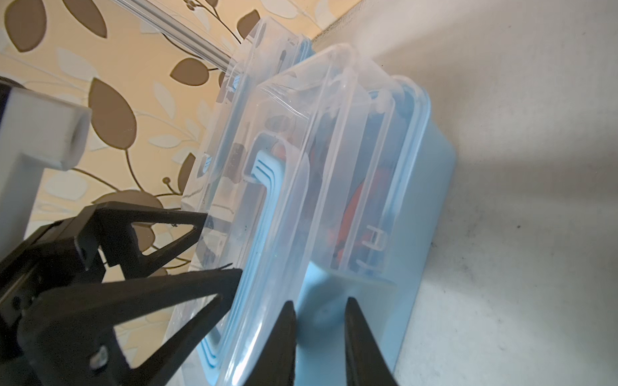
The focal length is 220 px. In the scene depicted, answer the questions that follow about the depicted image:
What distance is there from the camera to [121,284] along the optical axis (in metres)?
0.110

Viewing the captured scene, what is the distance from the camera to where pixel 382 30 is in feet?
0.893

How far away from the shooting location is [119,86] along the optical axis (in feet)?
1.747

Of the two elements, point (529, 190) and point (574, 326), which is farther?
point (529, 190)

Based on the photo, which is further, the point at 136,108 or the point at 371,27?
the point at 136,108

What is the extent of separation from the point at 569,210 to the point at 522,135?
4.8 centimetres

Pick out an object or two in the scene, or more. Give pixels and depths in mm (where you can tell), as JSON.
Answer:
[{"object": "light blue toolbox", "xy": [421, 205]}, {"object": "blue latch", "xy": [353, 288], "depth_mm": 99}]

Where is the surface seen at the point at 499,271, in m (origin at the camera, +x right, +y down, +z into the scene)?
(0.115, 0.044, 0.134)

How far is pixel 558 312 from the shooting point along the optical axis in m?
0.112

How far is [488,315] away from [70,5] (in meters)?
0.833

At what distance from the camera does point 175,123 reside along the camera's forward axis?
1.993ft

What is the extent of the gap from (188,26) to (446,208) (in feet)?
2.381

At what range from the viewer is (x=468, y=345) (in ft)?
0.447

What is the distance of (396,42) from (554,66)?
15.1 centimetres

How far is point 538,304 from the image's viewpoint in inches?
4.67

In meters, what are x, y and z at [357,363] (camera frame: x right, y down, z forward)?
(0.014, 0.047, 0.066)

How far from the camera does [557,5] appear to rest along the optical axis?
0.465ft
